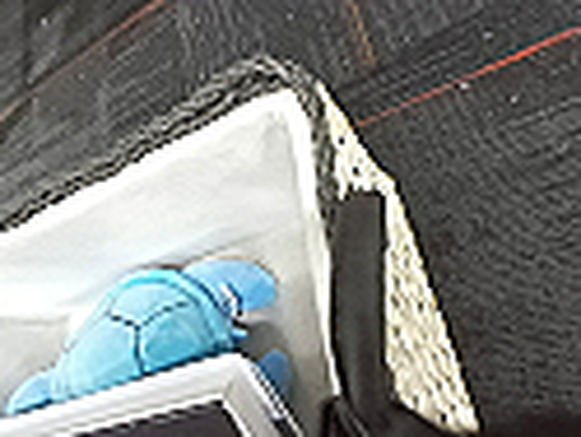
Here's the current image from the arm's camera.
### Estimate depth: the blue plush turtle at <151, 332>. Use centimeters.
28.8

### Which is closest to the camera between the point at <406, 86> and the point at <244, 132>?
point at <244, 132>

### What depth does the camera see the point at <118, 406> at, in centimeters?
23.2

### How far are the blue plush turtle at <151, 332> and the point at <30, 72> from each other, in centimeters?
58.3

